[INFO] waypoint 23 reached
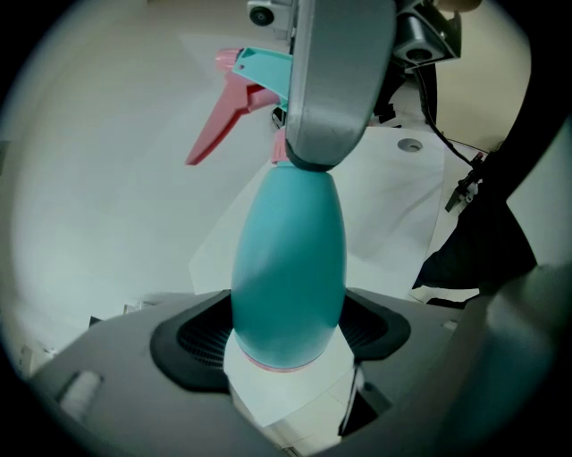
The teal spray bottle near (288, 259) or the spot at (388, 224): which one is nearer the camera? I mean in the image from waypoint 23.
teal spray bottle near (288, 259)

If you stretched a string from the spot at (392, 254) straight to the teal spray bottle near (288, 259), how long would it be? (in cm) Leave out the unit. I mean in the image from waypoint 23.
21.8

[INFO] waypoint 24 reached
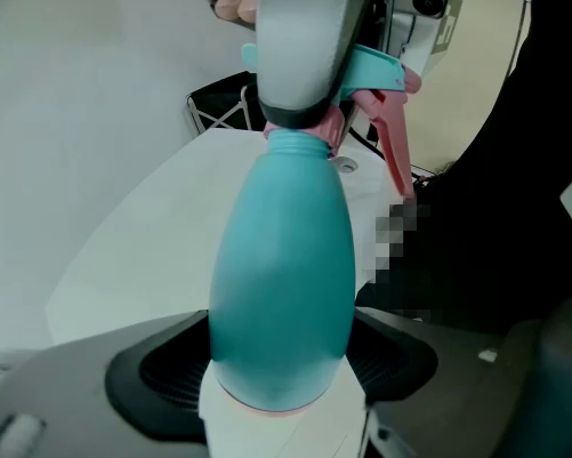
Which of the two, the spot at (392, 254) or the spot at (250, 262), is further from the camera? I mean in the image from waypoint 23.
spot at (392, 254)

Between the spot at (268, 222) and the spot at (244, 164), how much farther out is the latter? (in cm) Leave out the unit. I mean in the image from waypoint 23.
108.1

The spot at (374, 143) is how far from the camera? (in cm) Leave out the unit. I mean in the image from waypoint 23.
31.1

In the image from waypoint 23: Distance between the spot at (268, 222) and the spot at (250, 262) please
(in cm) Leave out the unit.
2.0

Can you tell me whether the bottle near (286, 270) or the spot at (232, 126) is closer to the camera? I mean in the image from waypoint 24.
bottle near (286, 270)

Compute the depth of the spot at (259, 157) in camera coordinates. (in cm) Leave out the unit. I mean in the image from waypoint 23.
120.8

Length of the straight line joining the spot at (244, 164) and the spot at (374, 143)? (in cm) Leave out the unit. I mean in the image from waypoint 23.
110.0

